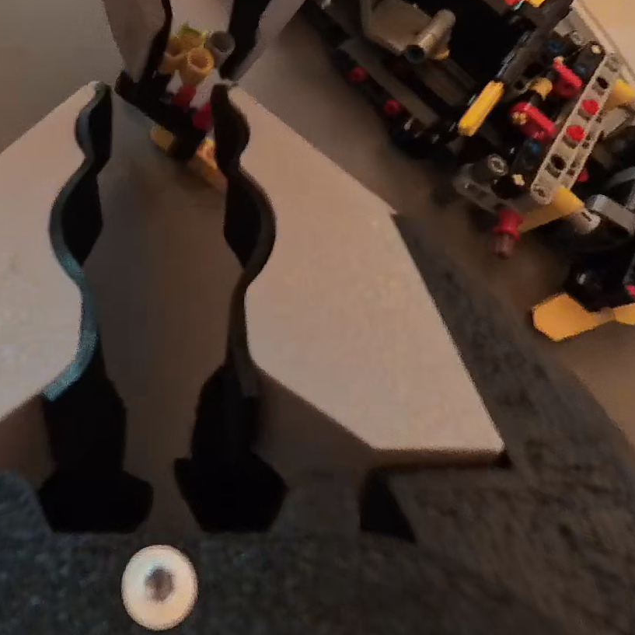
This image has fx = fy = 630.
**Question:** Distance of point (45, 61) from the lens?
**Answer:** It's roughly 6.4 inches from the lens.

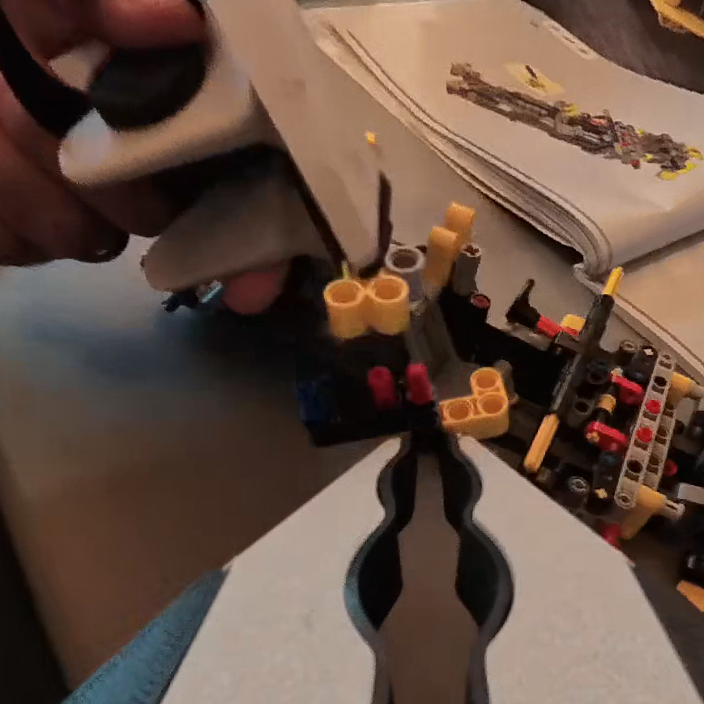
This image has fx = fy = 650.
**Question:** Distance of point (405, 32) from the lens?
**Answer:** It's roughly 18.8 inches from the lens.

